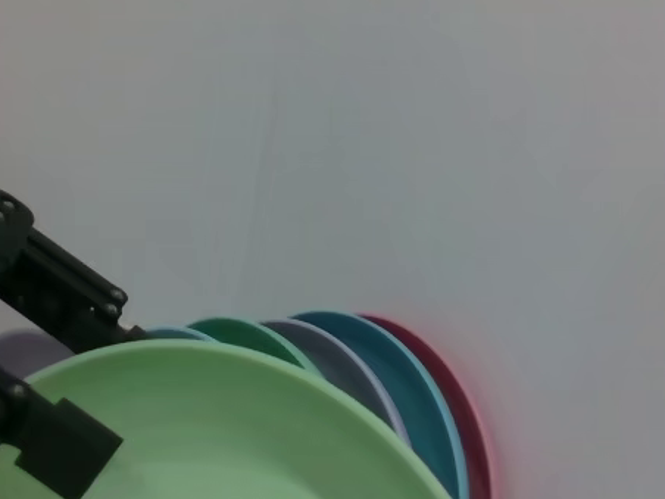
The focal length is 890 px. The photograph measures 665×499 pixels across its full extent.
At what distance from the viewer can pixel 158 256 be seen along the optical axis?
64.5 cm

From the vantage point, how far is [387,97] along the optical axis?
0.53m

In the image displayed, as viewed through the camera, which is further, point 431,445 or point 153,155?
point 153,155

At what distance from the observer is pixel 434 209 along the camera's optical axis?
1.666 ft

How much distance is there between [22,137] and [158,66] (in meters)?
0.17

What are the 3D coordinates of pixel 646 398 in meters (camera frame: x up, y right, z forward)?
(-0.071, 0.150, 0.434)

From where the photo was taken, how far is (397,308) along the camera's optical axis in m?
0.52

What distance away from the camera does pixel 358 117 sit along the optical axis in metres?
0.54

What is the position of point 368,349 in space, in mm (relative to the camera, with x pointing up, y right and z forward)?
(-54, 19, 479)

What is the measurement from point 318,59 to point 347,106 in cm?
4.0

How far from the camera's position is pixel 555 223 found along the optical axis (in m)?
0.47

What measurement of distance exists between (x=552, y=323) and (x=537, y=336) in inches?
0.43

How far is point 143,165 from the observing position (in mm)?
657

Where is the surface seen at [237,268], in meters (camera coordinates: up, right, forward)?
(-0.013, -0.064, 0.599)

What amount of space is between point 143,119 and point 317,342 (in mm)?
283

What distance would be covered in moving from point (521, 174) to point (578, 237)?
0.152 feet

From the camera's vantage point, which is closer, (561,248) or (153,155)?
(561,248)

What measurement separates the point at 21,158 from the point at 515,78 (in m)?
0.45

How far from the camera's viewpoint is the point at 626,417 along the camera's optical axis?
44.0 centimetres

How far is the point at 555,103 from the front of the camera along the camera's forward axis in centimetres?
46.6
